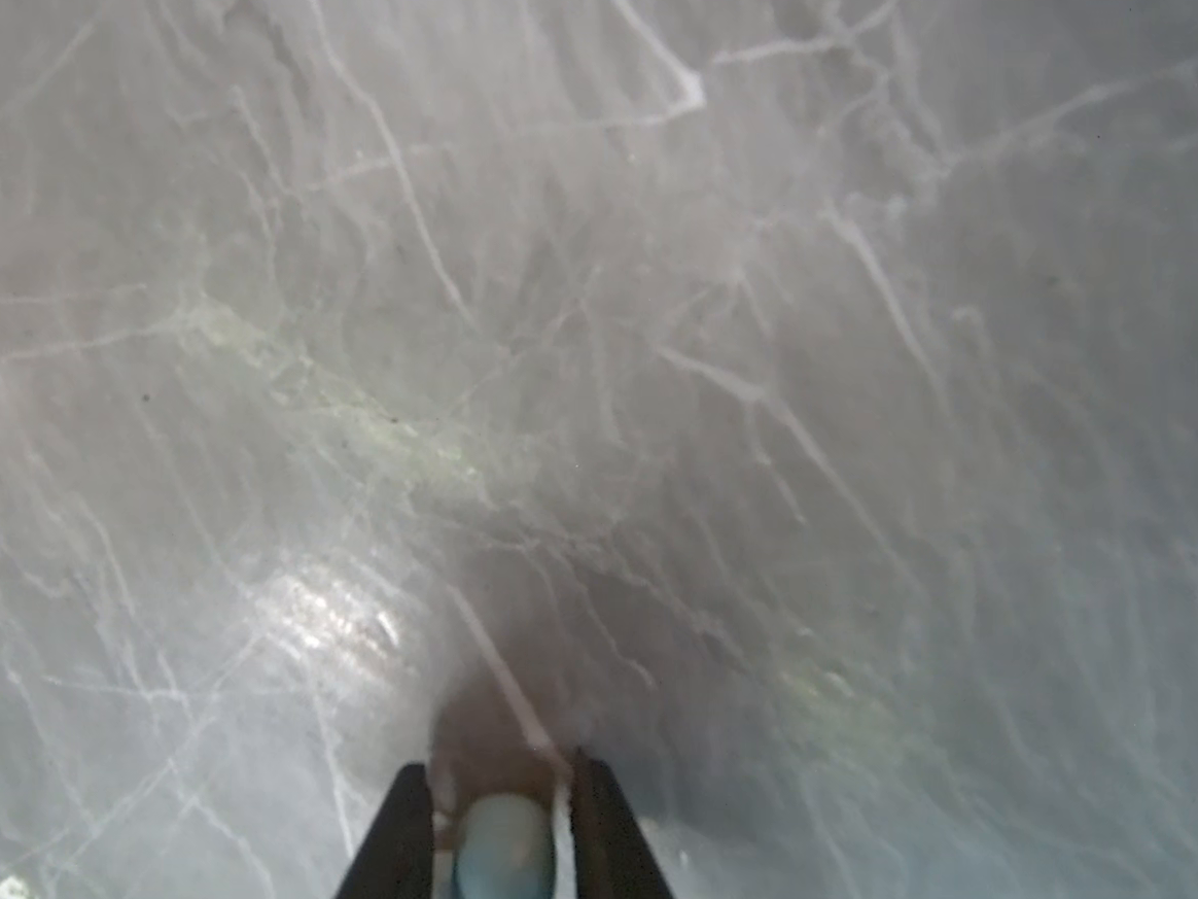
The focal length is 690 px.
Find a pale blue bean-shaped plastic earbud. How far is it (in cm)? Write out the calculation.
Pixel: (501, 877)
Edges: (452, 882), (552, 892)
Span in pixels = √((552 - 452)² + (892 - 882)²) = 100 px
Real span ≈ 1.3 cm
Depth = focal length × real span / span in pixels = 690 × 1.3 / 100 = 9.0 cm
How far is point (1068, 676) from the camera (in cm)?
8.8
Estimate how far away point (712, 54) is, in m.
0.080
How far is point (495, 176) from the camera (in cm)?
8.5
